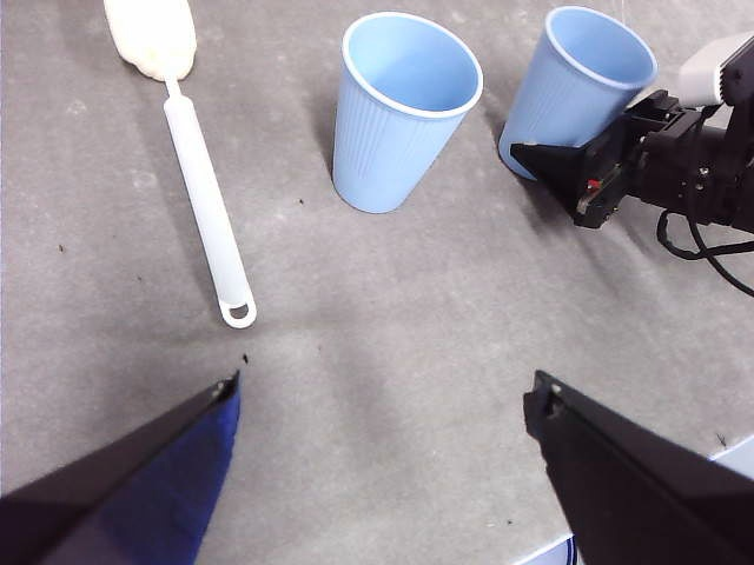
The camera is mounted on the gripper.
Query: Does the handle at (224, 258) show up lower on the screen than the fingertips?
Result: no
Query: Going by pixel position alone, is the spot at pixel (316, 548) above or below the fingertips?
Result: below
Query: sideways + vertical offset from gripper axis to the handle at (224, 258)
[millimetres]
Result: left 94, down 24
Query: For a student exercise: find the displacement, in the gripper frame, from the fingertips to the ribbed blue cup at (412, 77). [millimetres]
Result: right 18, up 75, forward 258
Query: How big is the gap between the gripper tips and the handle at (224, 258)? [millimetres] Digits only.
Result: 207
